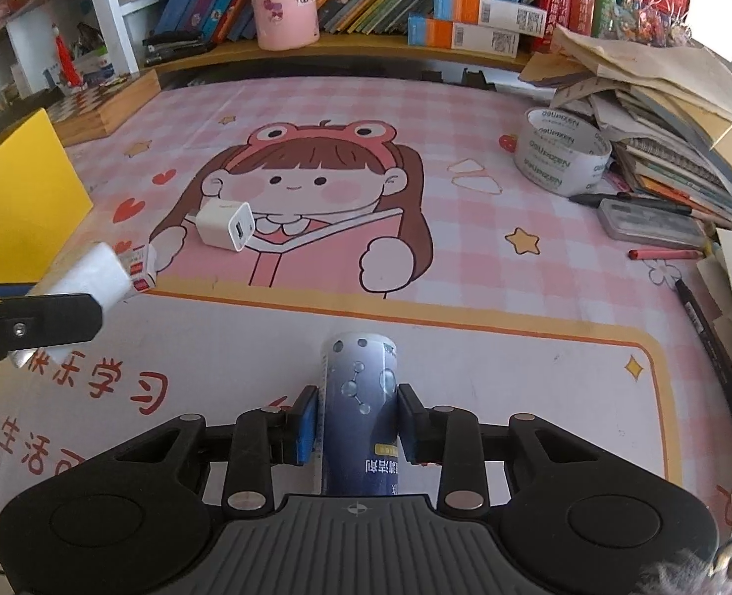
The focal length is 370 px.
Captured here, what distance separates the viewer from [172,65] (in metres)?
0.435

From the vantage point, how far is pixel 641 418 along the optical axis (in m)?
0.153

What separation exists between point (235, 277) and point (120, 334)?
0.083 meters

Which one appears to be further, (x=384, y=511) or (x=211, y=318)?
(x=211, y=318)

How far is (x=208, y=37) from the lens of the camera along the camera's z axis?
442 mm

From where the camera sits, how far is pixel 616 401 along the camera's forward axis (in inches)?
6.34

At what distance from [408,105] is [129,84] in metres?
0.394

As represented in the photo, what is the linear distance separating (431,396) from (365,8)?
1.648ft

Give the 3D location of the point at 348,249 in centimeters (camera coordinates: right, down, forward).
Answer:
(-1.1, -3.0, 22.6)

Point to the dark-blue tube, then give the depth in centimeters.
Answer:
(360, 412), 11.4 centimeters

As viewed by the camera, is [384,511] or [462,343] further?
[462,343]

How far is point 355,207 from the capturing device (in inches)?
9.86

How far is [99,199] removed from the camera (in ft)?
0.917

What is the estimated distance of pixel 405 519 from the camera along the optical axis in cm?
5.3

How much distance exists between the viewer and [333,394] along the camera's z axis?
118mm

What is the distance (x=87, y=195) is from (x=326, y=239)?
0.242 meters

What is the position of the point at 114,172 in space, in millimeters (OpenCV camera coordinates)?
(-263, -134, 308)
